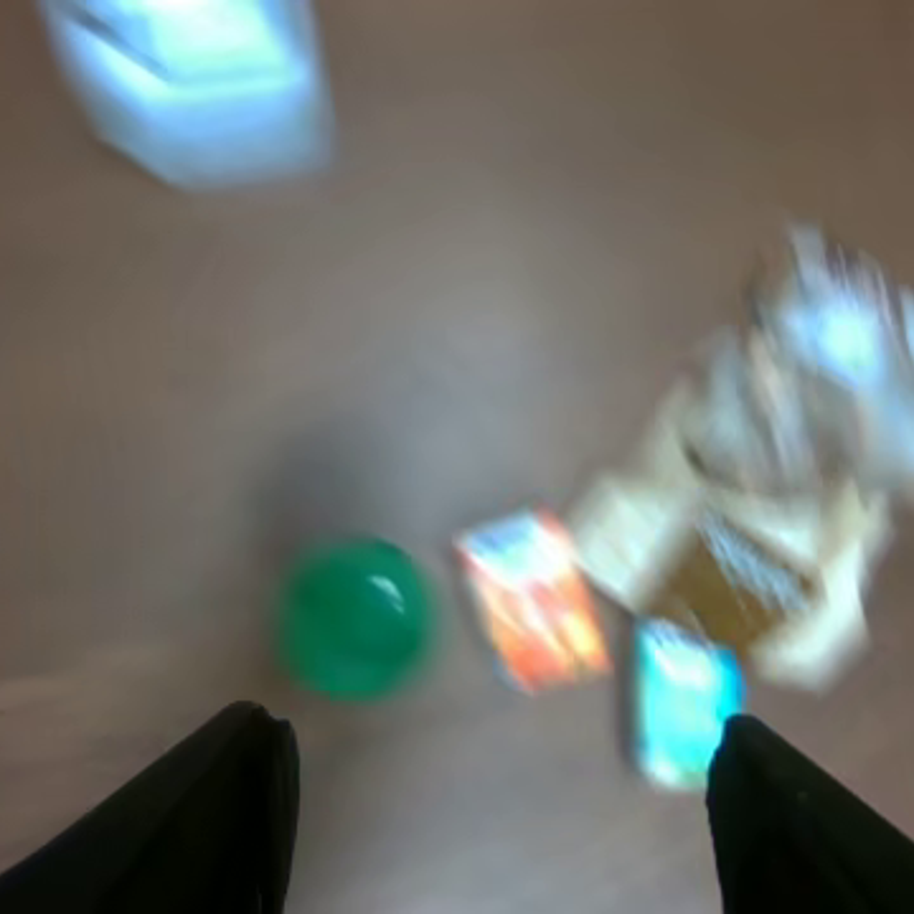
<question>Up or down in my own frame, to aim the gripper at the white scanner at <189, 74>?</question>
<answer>up</answer>
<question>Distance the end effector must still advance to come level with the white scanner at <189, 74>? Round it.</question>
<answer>0.33 metres</answer>
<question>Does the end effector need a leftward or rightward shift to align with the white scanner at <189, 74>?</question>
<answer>left</answer>
